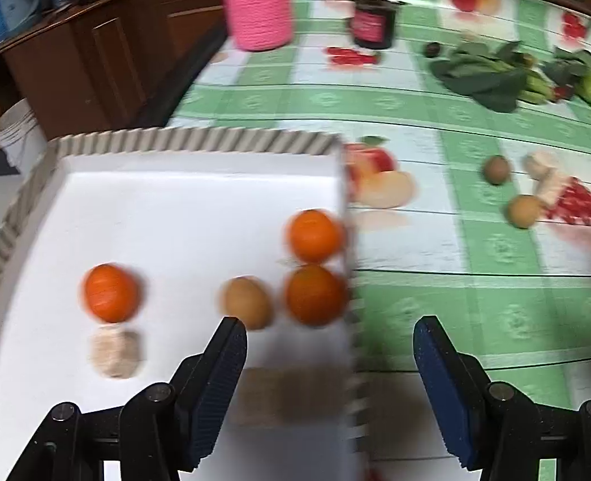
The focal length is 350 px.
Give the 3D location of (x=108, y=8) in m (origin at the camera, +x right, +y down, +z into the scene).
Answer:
(-0.702, -0.816, 0.918)

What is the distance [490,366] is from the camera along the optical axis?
6.15 inches

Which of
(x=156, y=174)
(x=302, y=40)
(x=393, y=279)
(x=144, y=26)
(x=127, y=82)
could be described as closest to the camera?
(x=393, y=279)

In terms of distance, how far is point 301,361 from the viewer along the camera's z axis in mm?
164

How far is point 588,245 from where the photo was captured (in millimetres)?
191

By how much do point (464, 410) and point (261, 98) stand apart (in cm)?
30.5

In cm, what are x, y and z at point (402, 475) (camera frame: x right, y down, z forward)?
(4.7, 11.0, 13.1)

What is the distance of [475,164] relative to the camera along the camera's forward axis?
0.243 metres

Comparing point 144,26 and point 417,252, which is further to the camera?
point 144,26

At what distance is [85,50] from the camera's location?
0.974 m

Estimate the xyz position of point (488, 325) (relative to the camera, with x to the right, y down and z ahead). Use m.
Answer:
(0.107, 0.049, 0.171)

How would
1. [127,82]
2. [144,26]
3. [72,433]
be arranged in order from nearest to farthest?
[72,433]
[144,26]
[127,82]

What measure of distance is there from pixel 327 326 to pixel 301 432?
5.6 cm

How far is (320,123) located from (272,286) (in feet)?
0.507

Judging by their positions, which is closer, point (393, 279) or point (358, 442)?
point (358, 442)

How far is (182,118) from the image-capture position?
29.4cm

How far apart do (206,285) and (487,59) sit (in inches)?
13.61

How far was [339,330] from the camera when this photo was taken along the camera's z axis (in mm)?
172

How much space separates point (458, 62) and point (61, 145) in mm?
376

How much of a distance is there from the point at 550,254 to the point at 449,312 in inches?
3.66

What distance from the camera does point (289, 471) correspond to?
0.435 ft

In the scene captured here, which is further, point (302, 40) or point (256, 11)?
point (302, 40)

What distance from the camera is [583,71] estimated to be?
28.6 centimetres
